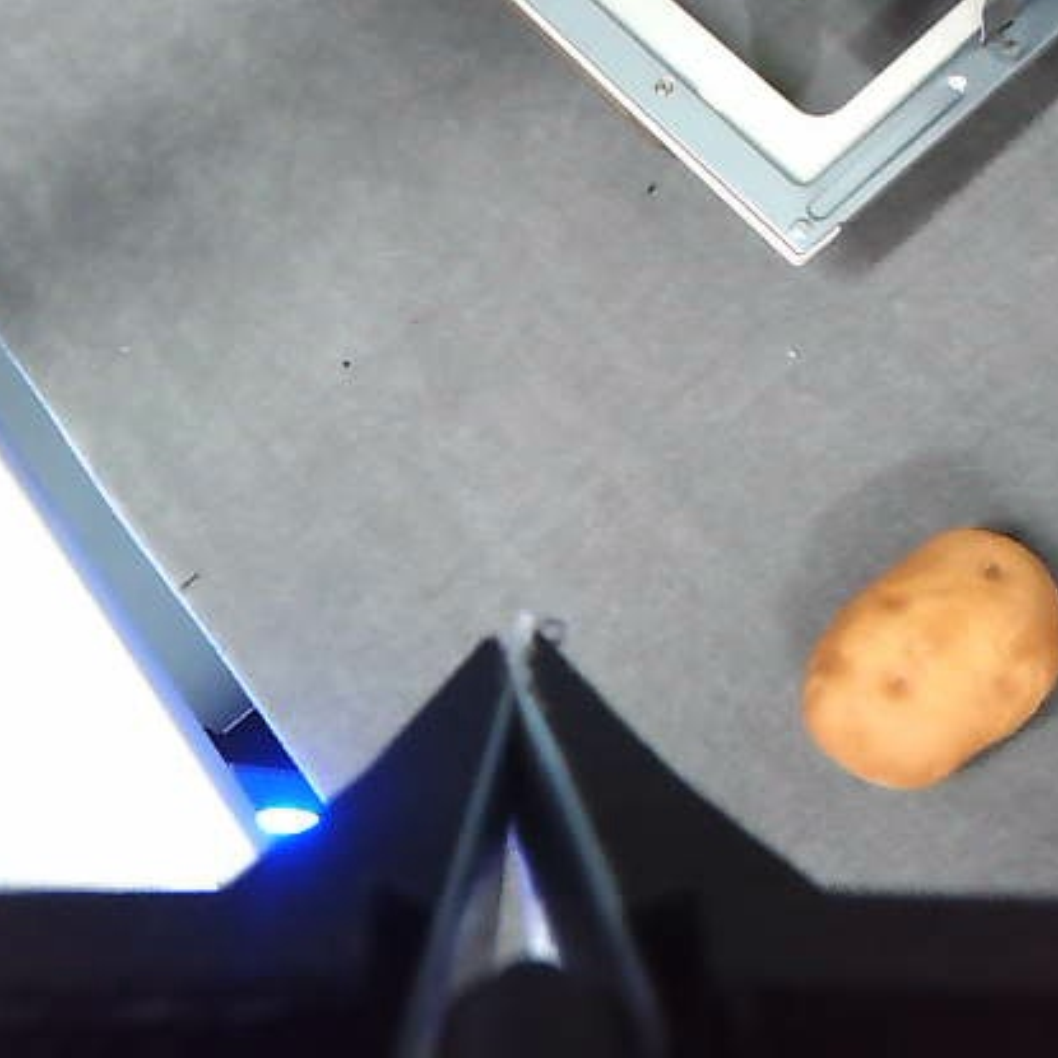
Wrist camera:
depth to the potato: 349 mm
the potato measured length: 90 mm
